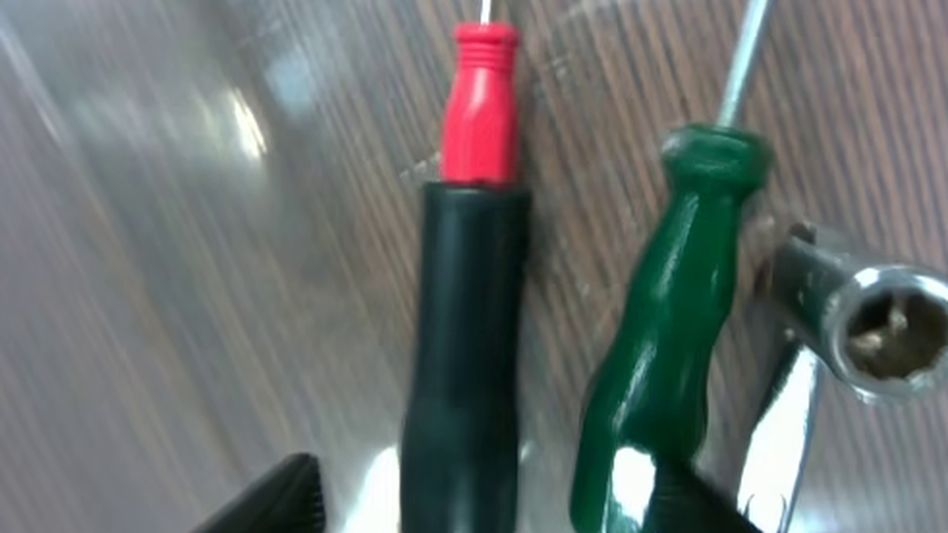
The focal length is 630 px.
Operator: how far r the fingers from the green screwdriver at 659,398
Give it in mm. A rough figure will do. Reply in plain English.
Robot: My estimate: 29 mm.
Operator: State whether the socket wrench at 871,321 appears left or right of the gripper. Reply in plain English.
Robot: Right, judging by the image.
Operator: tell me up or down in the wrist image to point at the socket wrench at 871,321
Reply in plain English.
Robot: It's up.
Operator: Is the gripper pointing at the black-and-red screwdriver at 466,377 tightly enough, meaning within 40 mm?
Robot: Yes.
